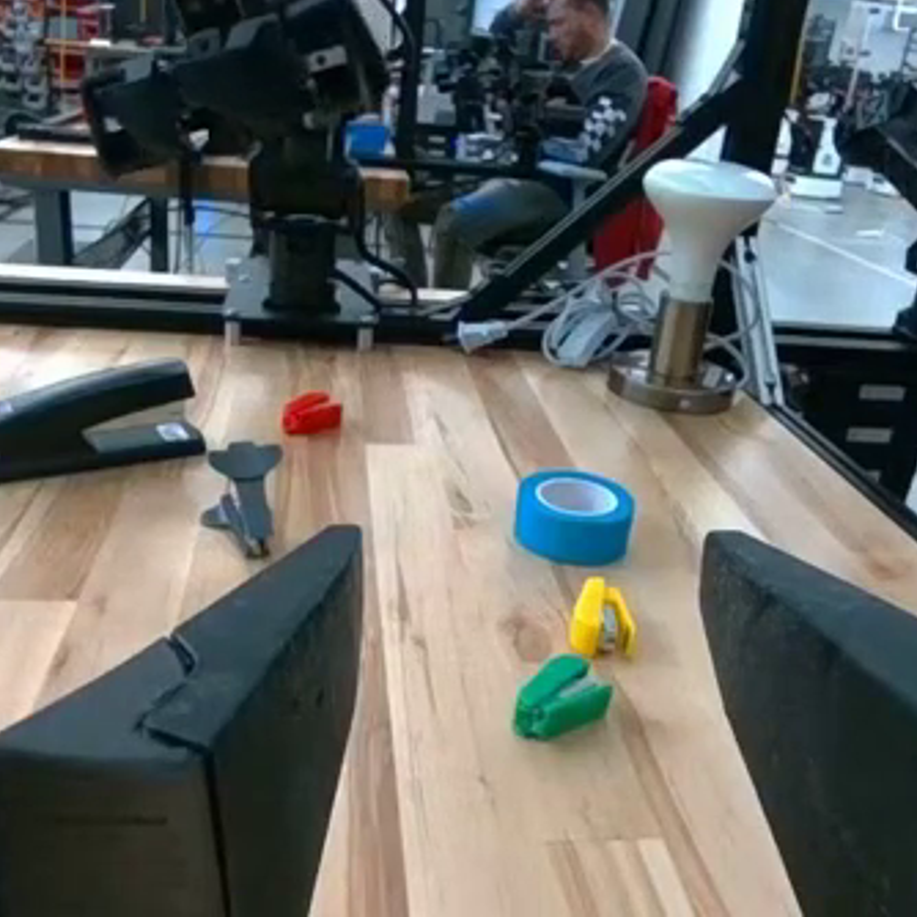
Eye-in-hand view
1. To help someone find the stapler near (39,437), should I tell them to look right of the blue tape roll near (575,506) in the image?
no
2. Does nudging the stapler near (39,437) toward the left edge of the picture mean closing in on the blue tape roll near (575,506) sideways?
no
